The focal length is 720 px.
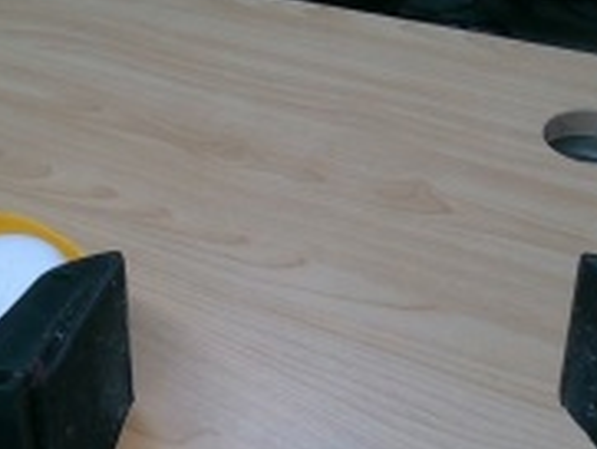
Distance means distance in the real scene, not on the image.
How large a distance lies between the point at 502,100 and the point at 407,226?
0.399 ft

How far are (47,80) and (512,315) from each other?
0.34m

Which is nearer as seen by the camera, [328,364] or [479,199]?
[328,364]

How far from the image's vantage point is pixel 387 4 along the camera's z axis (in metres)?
1.85

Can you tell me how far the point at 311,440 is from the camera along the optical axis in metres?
0.26

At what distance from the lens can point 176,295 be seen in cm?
32.5

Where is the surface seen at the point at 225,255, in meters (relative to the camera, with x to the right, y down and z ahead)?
(-0.035, 0.015, 0.342)

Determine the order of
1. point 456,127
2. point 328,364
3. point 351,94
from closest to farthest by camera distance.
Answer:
point 328,364
point 456,127
point 351,94

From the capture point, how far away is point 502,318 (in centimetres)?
29.9

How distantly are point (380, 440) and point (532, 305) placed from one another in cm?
9.3

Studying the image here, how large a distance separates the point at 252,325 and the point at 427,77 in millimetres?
215

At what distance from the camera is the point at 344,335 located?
299 mm

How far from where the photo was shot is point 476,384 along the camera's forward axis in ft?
0.91

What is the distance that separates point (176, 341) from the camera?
305 millimetres

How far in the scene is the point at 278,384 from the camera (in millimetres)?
284

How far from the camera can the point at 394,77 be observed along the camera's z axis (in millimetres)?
449

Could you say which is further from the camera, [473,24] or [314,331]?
[473,24]

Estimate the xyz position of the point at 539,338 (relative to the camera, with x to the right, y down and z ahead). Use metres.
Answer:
(0.098, 0.047, 0.290)

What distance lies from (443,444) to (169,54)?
33.8 cm

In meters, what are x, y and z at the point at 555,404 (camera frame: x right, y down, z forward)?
(0.097, 0.068, 0.266)

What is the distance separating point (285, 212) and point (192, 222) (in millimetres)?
47

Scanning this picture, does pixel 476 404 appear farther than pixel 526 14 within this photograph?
No

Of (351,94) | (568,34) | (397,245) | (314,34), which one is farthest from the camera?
(568,34)
